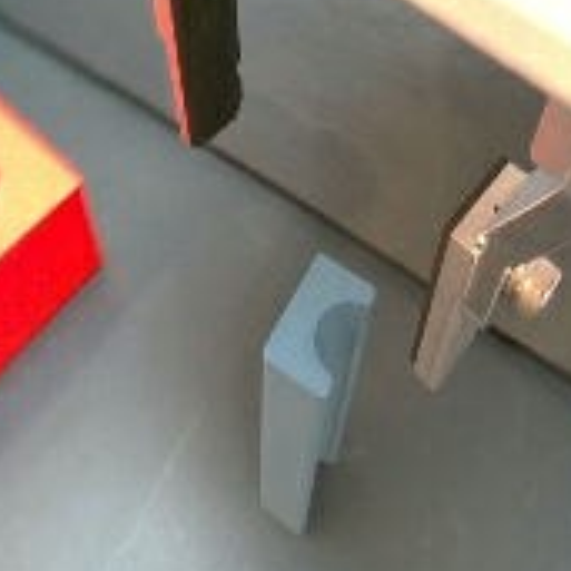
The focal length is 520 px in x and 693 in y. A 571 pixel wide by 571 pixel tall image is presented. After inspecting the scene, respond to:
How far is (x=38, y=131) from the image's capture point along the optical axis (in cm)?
35.6

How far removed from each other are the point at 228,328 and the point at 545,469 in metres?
0.17

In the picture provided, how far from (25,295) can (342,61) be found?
200 mm

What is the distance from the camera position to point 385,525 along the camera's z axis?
0.24 metres

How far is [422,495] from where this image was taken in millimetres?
250

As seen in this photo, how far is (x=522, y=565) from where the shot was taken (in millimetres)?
235

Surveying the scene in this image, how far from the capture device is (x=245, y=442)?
258 mm

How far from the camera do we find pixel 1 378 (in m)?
0.27

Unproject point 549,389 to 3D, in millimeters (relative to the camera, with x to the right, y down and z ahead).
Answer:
(144, 42, 280)

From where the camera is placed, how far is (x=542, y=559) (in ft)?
0.78

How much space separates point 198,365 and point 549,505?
0.605ft

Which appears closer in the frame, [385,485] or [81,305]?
[385,485]

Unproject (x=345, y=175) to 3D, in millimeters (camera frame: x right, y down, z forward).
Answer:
(36, -49, 314)

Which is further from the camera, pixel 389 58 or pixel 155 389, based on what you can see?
pixel 389 58

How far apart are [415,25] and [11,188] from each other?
0.733 ft

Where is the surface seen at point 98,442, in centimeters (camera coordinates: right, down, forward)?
(-9.2, 5.8, 25.5)

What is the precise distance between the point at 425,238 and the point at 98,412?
191mm

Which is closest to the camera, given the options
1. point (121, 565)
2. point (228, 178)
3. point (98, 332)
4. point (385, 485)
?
point (121, 565)

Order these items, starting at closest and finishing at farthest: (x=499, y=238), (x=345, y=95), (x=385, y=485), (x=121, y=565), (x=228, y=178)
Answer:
1. (x=499, y=238)
2. (x=121, y=565)
3. (x=385, y=485)
4. (x=345, y=95)
5. (x=228, y=178)

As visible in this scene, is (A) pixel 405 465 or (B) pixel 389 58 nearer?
(A) pixel 405 465

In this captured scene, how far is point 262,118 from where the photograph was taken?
332 millimetres

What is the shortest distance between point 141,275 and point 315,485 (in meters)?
0.14

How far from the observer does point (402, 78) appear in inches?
11.71
